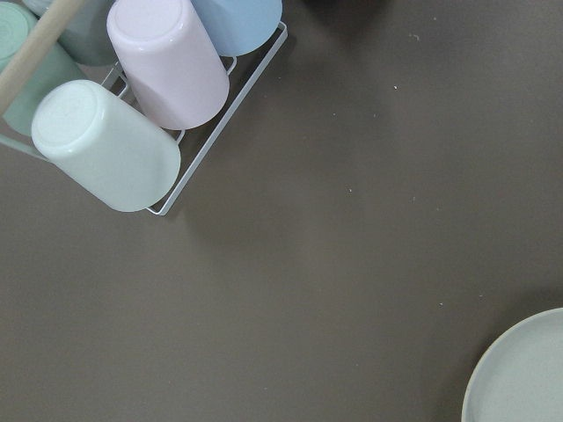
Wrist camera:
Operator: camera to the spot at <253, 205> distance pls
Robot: ~0.406 metres.
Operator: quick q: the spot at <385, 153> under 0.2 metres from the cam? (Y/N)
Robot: N.
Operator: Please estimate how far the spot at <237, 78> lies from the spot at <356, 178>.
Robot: ~0.160 metres.
